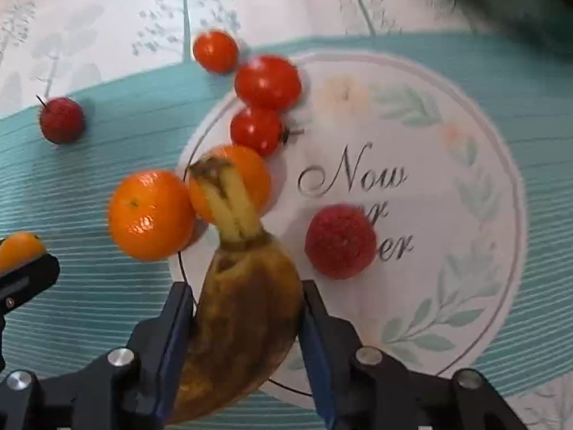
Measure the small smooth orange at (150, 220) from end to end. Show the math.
Physical span ≈ 4.4 cm
Edges: (143, 171), (157, 259)
Apparent span = √((157 - 143)² + (259 - 171)²) = 89 px
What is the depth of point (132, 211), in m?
0.158
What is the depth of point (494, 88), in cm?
17.0
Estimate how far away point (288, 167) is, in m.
0.185
